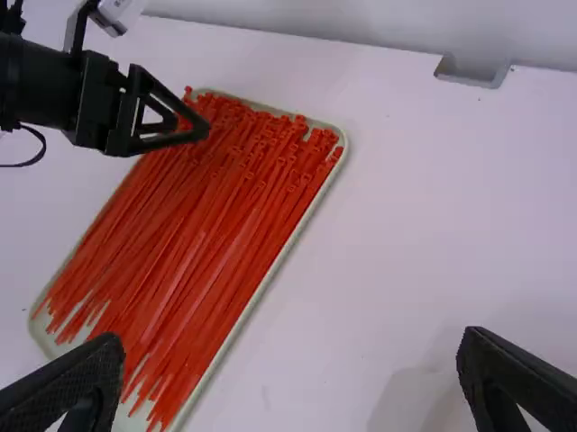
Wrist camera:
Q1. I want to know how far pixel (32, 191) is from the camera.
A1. 550 mm

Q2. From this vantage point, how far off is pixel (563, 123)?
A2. 296 mm

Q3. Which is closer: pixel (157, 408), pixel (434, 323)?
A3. pixel (434, 323)

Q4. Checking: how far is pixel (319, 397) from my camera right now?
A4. 281 mm

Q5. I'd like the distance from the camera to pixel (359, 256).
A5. 315 mm

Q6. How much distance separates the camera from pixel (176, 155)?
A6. 444 mm

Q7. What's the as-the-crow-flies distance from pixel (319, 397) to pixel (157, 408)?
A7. 155 mm

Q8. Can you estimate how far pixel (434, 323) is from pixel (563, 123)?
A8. 203 mm

